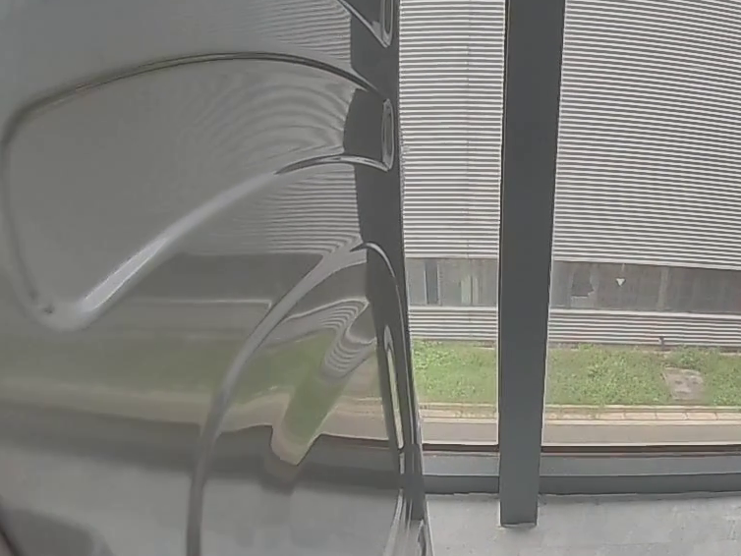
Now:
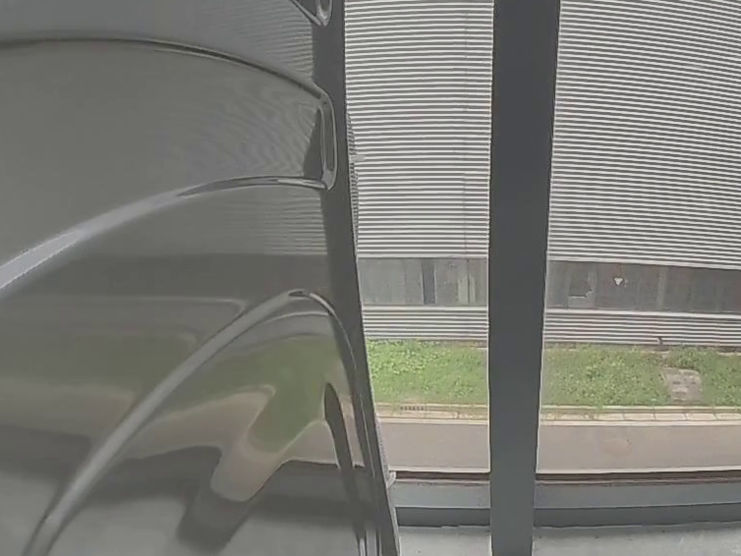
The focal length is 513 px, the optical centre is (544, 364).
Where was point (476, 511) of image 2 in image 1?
[486, 479]
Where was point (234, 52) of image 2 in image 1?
[339, 69]
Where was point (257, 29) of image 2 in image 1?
[350, 52]
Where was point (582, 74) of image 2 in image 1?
[587, 77]
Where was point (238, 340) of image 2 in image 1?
[337, 271]
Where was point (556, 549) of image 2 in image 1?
[560, 514]
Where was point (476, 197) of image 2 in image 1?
[480, 198]
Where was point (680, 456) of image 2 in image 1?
[675, 431]
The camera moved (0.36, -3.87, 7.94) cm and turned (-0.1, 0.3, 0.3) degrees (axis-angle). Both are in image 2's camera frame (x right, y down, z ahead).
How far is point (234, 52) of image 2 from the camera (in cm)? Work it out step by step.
In image 1: (339, 69)
Lens distortion: too large to triangulate
Depth by eye ~ 14.6 cm
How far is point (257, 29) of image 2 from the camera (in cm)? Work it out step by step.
In image 1: (350, 52)
Lens distortion: too large to triangulate
Depth by eye ~ 15.8 cm
